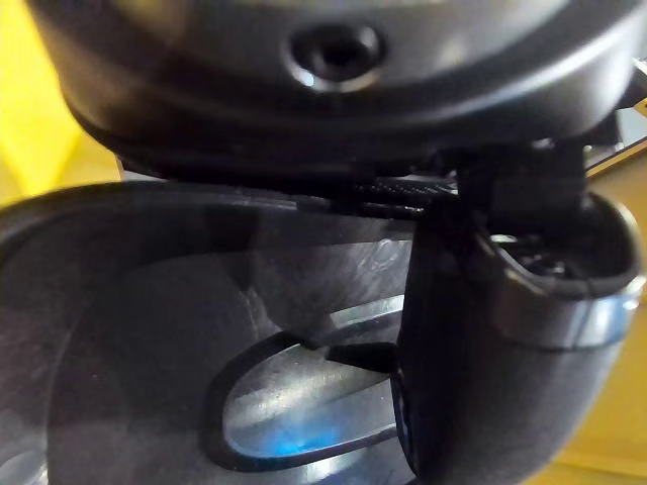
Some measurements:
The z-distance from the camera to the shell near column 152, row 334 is 7.0 cm.
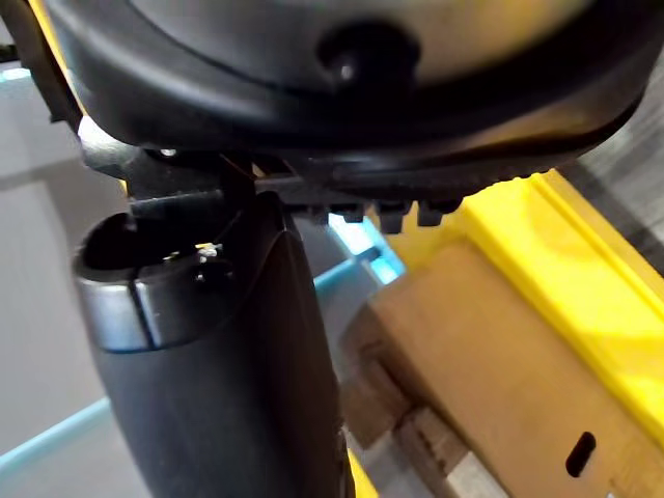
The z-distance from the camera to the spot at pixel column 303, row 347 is 6.9 cm.
